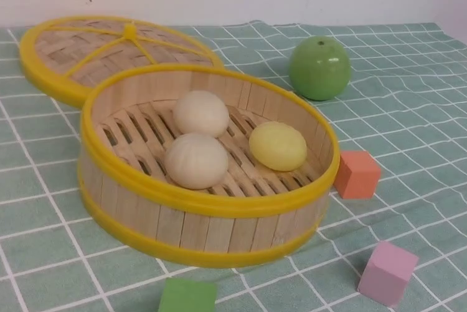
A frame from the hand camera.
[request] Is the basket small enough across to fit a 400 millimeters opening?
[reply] Yes.
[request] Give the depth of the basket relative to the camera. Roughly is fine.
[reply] Approximately 402 millimeters.
